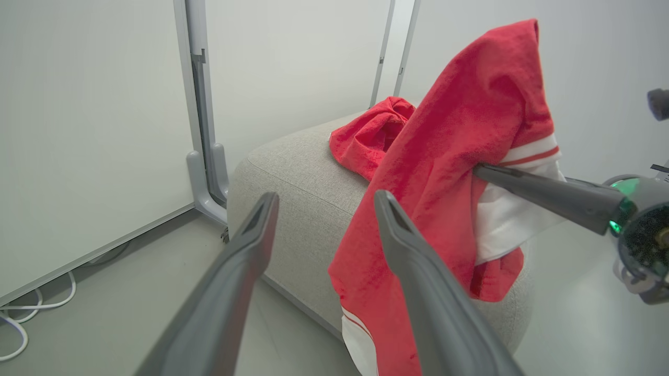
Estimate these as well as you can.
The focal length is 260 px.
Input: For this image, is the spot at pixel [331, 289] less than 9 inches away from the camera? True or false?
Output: False.
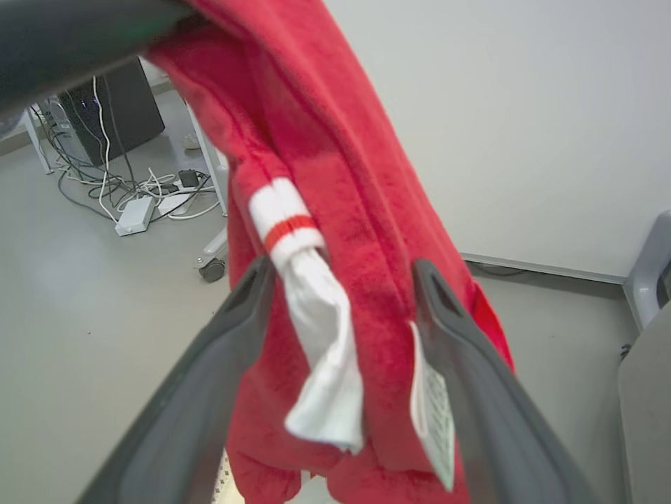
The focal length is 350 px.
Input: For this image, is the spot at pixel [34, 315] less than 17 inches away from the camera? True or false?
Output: False.
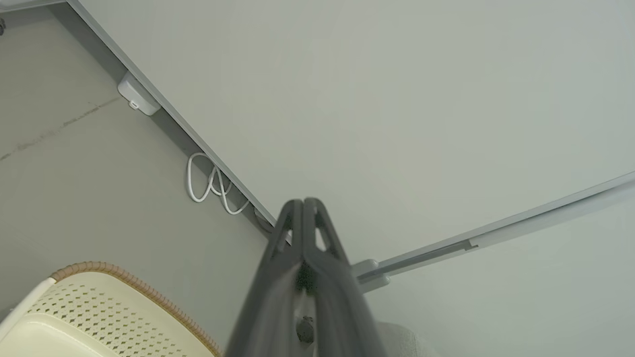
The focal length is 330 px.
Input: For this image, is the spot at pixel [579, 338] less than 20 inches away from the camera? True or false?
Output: False.
